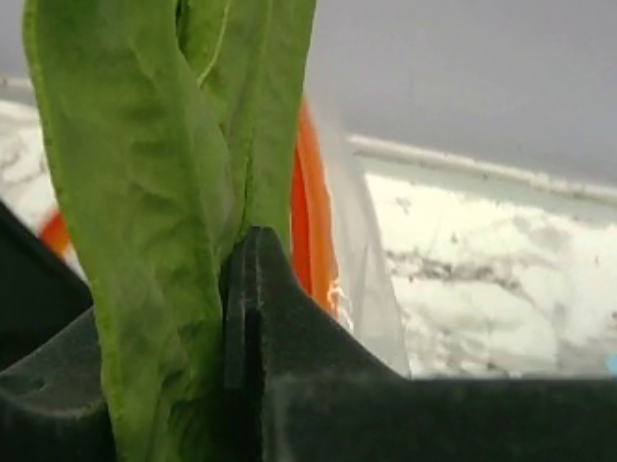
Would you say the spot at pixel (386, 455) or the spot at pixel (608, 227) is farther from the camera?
the spot at pixel (608, 227)
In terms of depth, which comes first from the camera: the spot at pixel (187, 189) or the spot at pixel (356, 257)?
the spot at pixel (187, 189)
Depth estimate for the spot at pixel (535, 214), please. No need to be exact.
574 millimeters
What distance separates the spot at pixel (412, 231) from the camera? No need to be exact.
574 millimeters
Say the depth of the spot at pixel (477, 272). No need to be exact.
546 millimeters
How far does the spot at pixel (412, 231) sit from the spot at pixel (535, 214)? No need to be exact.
94 millimeters
